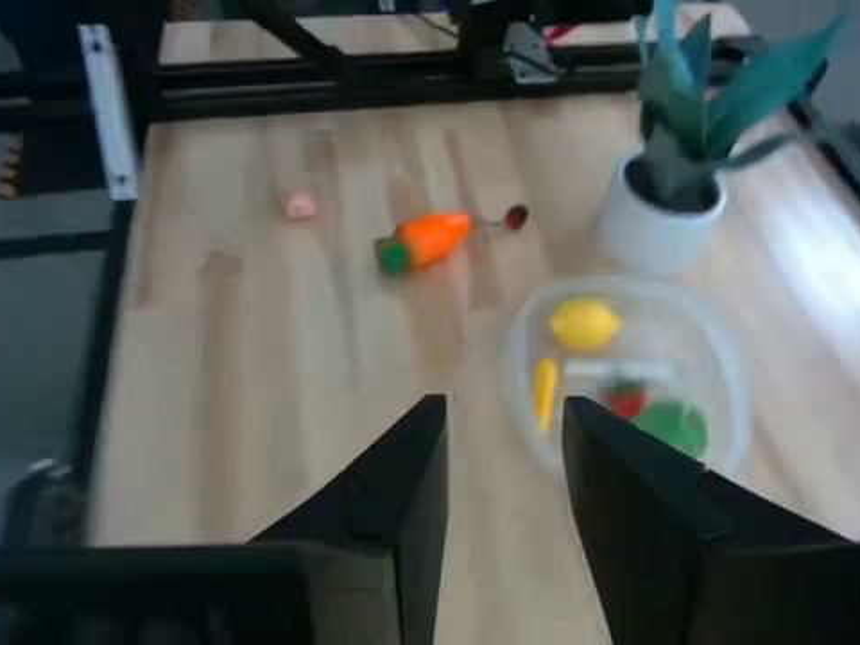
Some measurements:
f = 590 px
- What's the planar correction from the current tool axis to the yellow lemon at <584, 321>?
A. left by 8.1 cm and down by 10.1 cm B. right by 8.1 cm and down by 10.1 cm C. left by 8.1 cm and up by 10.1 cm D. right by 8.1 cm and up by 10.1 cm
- B.
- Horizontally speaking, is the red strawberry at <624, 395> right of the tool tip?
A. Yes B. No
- A.
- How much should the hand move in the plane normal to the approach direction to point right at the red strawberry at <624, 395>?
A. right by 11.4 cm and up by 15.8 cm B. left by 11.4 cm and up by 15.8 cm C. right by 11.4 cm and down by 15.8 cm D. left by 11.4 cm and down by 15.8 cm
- C.
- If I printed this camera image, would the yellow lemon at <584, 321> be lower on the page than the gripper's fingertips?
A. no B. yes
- A.
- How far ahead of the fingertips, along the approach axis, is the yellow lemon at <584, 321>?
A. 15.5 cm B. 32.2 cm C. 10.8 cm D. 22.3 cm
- B.
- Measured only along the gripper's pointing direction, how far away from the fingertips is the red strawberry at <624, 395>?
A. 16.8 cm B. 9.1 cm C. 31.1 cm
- C.
